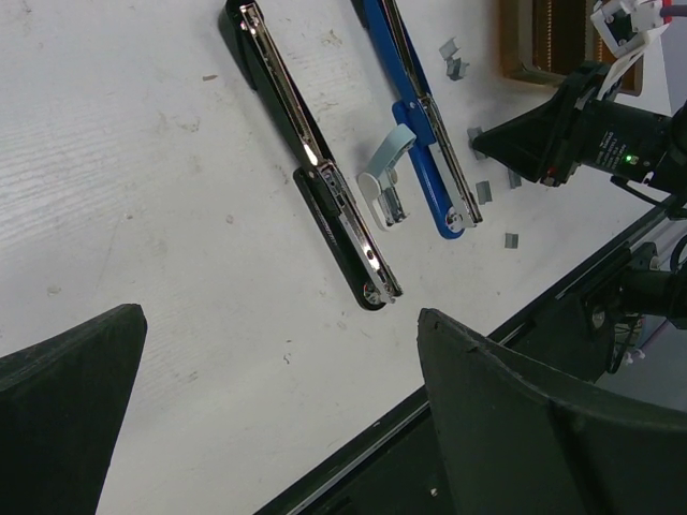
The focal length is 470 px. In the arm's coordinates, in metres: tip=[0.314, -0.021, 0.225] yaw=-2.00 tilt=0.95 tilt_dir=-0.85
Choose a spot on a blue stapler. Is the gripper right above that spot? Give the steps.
Blue stapler: at (454, 211)
Spot straight below the gripper: (141, 272)
Offset right in the image ≈ 0.309 m
Offset up in the image ≈ 0.056 m
Image right, in the arm's axes = (cos(yaw), sin(yaw)) = (cos(-2.00), sin(-2.00)) = (-0.416, -0.909)
Image up, in the arm's axes = (-sin(yaw), cos(yaw)) = (0.909, -0.416)
Move = offset right × image right + offset up × image up = 0.309 × (-0.416, -0.909) + 0.056 × (0.909, -0.416) = (-0.078, -0.304) m
Target = tip + move = (0.314, -0.021) + (-0.078, -0.304) = (0.236, -0.325) m
Distance to move = √((-0.078)² + (-0.304)²) = 0.314 m
Lined up (within 0.02 m)? 0.314 ≥ 0.02, so no
